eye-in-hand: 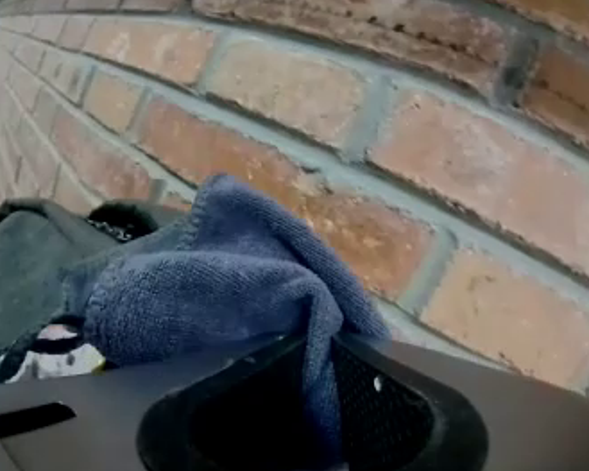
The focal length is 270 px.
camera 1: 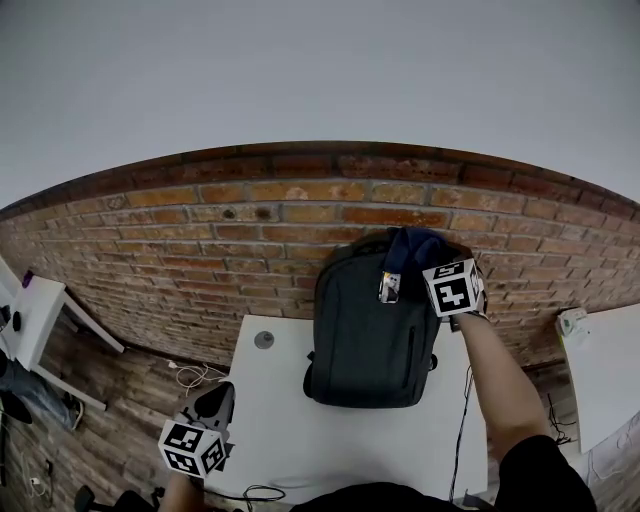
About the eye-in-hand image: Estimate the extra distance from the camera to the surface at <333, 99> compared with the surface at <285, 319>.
Around 2.4 cm

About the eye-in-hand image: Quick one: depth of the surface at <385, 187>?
Around 12.8 cm

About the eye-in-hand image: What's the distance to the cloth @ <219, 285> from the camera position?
Around 10.5 cm

